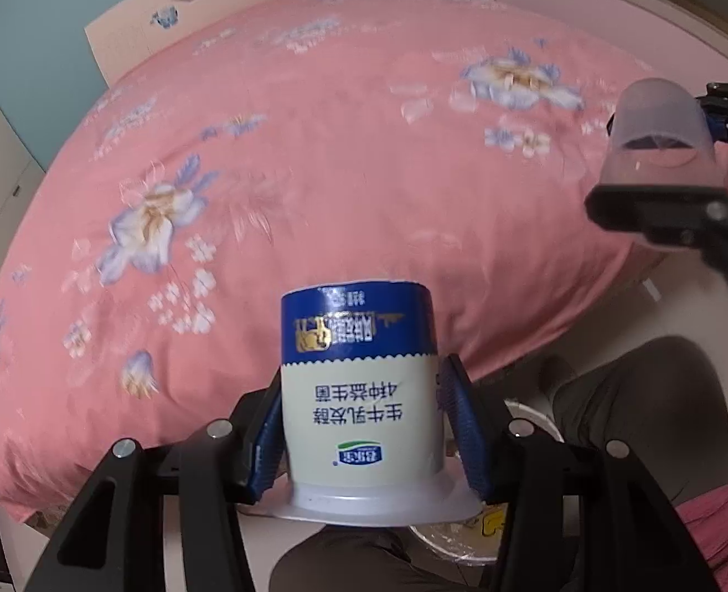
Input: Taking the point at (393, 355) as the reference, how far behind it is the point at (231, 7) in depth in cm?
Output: Looks like 125 centimeters.
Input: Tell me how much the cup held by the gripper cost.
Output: The photo doesn't show what the cup cost, so I can't tell.
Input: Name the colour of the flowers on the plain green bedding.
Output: The bedding is pink, with white and bluish-purple flowers.
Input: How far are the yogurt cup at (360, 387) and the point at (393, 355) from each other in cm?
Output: About 1 centimeter apart.
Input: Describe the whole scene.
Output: A black gripper holds an upside-down cup with printed Chinese text in front of a bed or large cushion covered in floral fabric. Another dark gripper holding a translucent cup is visible at the right. Below, part of a person's dark-clothed legs and a round container can be seen.
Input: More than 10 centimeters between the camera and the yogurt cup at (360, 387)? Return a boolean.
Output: false
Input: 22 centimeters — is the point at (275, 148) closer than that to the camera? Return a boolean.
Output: false
